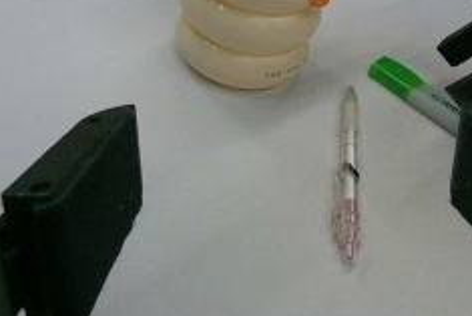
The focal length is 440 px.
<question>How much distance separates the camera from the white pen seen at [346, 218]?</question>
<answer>24.4 centimetres</answer>
